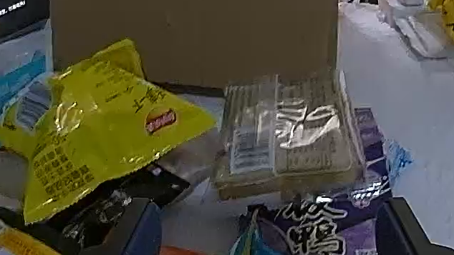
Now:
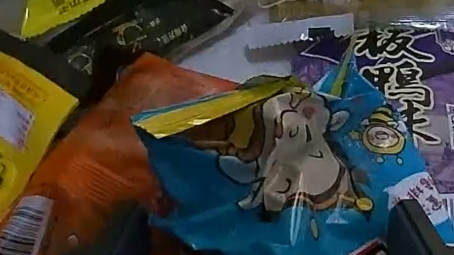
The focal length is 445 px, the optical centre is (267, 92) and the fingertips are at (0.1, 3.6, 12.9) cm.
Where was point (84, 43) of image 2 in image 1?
[75, 223]
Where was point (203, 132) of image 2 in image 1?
out of view
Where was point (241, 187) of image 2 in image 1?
out of view
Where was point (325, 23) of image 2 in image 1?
[259, 200]
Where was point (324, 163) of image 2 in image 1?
out of view
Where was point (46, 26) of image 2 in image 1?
[44, 213]
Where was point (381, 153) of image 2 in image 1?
out of view
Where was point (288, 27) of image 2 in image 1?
[232, 204]
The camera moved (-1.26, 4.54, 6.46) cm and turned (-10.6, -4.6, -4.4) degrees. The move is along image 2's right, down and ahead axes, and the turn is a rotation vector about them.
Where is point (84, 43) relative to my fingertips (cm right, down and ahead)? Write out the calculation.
Match in image 1: (75, 223)
Lens distortion: too large to triangulate
Depth ~ 18.9 cm
Right of the camera ~ -8.3 cm
Down from the camera ~ -2.2 cm
From the fingertips = (right, down, depth) - fingertips = (-8.3, -2.2, 18.9) - (0.1, 3.6, 12.9) = (-8.4, -5.8, 6.0) cm
Between the fingers? no
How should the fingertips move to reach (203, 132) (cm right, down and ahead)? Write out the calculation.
Match in image 1: out of view, so can't triangulate
Depth ~ 11.3 cm
Right of the camera = (x - centre x) * depth / focal length = (203 - 267) * 11.3 / 445 = -1.6 cm
Down from the camera = (y - centre y) * depth / focal length = (132 - 92) * 11.3 / 445 = 1.0 cm
From the fingertips = (right, down, depth) - fingertips = (-1.6, 1.0, 11.3) - (0.1, 3.6, 12.9) = (-1.7, -2.6, -1.6) cm
Between the fingers? no
